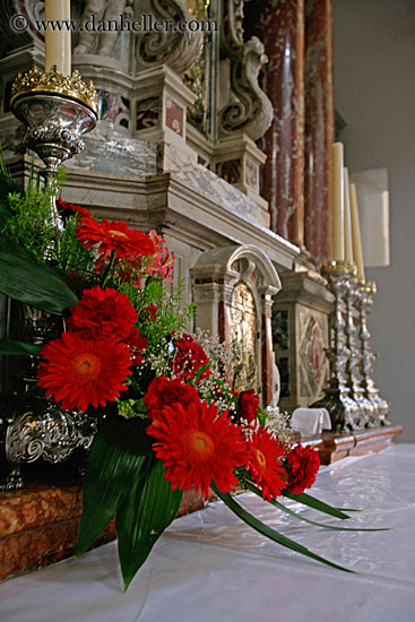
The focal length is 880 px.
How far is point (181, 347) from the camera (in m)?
1.397
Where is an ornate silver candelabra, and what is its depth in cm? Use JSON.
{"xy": [339, 352], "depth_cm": 255.9}
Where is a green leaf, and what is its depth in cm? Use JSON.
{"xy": [308, 519], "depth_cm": 145.7}
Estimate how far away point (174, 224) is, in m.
2.171
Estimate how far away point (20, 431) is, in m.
1.326
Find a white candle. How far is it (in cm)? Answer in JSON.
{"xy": [338, 202], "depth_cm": 253.1}
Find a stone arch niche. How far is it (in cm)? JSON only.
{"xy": [240, 310], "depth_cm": 222.6}
